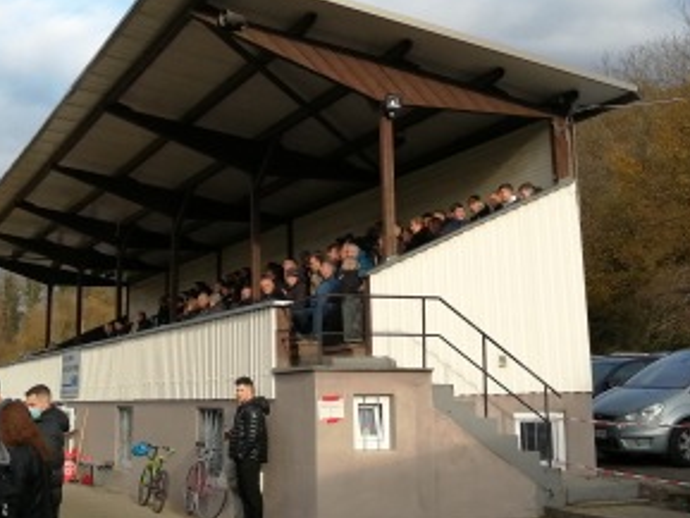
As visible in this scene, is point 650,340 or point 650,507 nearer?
point 650,507

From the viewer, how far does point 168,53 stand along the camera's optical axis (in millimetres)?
15747

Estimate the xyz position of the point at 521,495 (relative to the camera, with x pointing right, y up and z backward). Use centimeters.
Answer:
(201, -269, -1385)

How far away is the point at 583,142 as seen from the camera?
142 ft

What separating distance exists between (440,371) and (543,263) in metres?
2.20

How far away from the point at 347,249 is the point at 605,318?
22.4 m

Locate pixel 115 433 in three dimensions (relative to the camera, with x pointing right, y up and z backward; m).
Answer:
(-4.07, -3.08, -21.08)

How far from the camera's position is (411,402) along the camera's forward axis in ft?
43.8

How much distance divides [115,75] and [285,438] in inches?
248

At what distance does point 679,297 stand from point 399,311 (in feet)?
59.7

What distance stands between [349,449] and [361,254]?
3762 millimetres

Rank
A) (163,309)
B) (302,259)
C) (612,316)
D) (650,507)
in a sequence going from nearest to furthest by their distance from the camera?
1. (650,507)
2. (302,259)
3. (163,309)
4. (612,316)

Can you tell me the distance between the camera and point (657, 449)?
1713 cm

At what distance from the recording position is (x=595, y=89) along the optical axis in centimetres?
1600

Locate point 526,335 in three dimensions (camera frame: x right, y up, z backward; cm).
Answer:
(232, -97, -1544)

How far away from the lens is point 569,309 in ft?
52.2

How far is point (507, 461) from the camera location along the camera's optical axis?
13.8 meters

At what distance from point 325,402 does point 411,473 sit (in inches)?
51.7

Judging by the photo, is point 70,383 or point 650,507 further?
point 70,383

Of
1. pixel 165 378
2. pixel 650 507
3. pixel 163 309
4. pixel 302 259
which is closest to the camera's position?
pixel 650 507

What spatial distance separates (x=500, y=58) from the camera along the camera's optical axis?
15224 millimetres

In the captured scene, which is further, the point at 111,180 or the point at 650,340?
the point at 650,340

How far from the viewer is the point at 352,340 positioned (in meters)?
14.0
